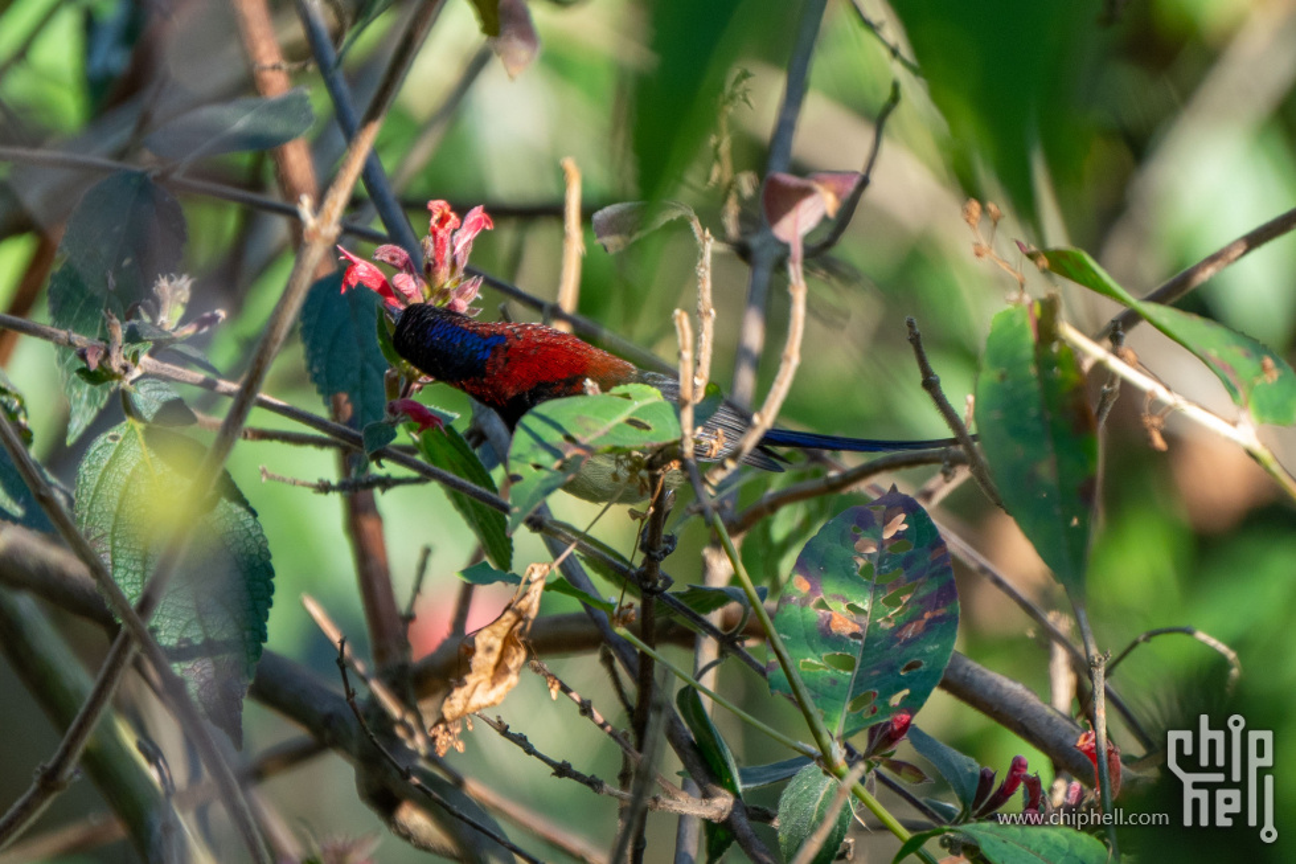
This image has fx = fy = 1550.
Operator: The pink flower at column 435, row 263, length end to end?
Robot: approx. 46 mm
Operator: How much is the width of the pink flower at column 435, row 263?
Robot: approx. 31 mm
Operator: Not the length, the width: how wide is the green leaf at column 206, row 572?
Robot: approx. 37 mm
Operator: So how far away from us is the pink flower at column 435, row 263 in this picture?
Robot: approx. 431 mm
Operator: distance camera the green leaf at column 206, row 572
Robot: approx. 385 mm
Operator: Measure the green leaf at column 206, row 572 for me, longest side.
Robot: approx. 83 mm
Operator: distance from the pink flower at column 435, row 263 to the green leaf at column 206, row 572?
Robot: approx. 106 mm
